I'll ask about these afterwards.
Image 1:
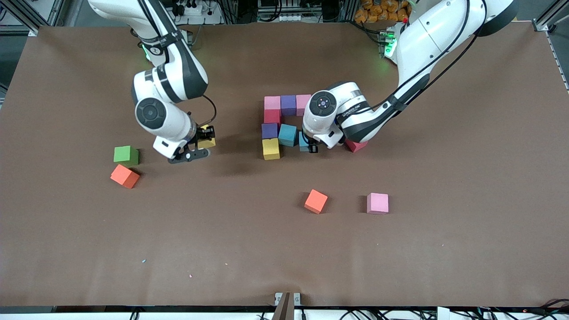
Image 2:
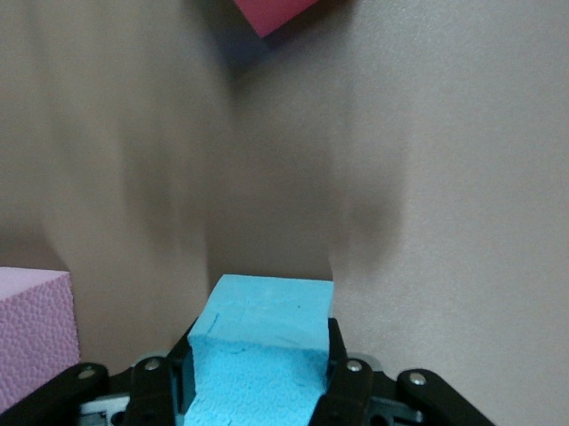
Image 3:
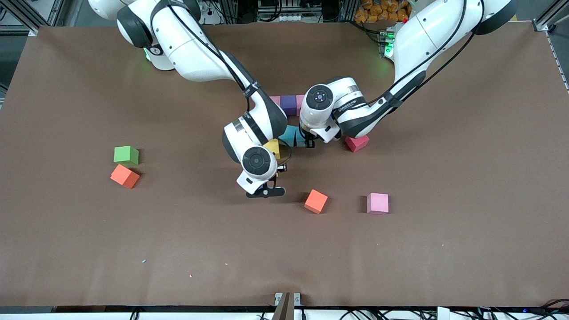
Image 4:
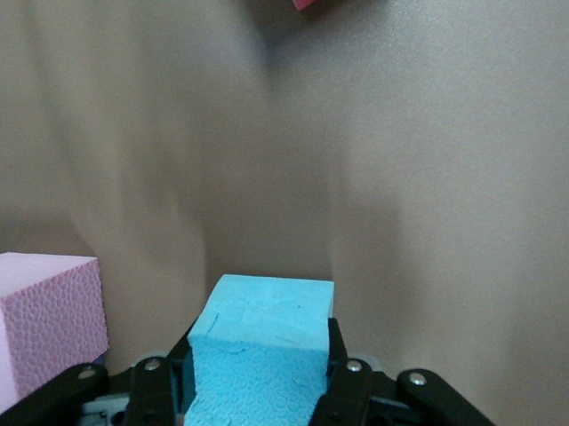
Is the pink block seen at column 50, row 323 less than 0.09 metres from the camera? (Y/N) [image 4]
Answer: N
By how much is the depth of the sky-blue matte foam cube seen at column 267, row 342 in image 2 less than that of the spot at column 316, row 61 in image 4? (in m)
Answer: 0.035 metres
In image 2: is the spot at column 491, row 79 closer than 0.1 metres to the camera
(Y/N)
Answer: N
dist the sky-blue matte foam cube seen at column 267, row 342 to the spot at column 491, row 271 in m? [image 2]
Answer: approximately 0.117 metres
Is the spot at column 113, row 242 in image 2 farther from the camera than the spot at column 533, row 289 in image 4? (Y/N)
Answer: Y
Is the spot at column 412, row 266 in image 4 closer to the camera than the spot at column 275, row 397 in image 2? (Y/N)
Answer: N
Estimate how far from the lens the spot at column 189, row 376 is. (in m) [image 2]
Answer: approximately 0.129 metres
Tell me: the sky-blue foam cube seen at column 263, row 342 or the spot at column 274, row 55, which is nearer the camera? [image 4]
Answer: the sky-blue foam cube seen at column 263, row 342
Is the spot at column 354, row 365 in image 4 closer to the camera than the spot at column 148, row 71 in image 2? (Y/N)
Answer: Y
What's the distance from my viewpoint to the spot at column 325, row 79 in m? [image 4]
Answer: approximately 0.163 metres
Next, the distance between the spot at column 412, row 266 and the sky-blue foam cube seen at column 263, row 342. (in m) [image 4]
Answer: approximately 0.088 metres
